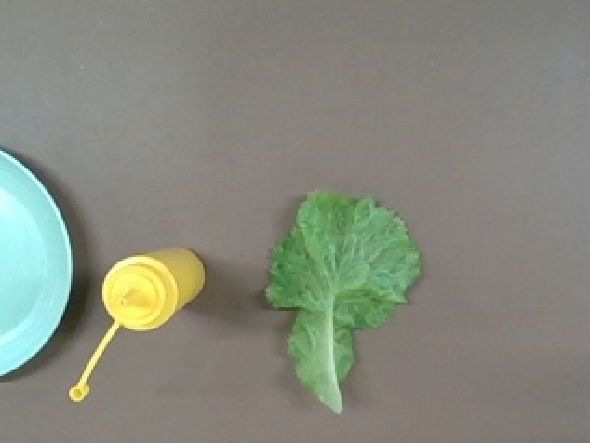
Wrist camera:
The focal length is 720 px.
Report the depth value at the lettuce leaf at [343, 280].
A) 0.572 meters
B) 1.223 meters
A) 0.572 meters
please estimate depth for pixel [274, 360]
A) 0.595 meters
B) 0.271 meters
A) 0.595 meters
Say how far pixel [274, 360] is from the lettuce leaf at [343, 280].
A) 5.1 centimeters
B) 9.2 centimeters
B) 9.2 centimeters
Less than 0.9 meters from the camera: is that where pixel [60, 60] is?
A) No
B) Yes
B) Yes
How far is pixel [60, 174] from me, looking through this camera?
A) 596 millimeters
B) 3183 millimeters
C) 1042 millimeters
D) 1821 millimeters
A) 596 millimeters
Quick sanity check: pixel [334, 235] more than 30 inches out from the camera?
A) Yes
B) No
B) No
